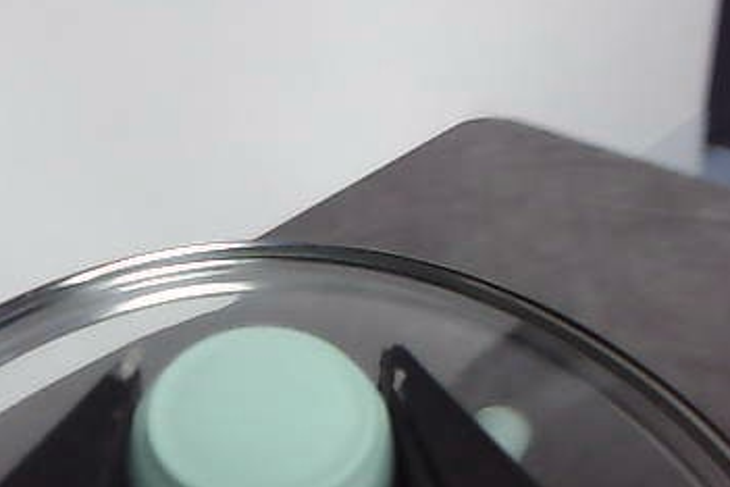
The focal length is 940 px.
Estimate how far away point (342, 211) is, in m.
0.944
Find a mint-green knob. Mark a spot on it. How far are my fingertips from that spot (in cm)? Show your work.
Where the fingertips would meet: pixel (268, 386), depth ~ 12.3 cm
Mint-green knob: pixel (261, 444), depth ~ 10.0 cm
Ahead = object depth - fingertip depth = 10.0 - 12.3 = -2.3 cm
Right of the fingertips ~ -0.1 cm
Down from the fingertips ~ 0.1 cm
Total distance = sqrt(ahead**2 + right**2 + down**2) = sqrt((-2.3)**2 + (-0.1)**2 + 0.1**2) = 2.3 cm
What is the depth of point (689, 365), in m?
0.715
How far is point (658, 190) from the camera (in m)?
0.936
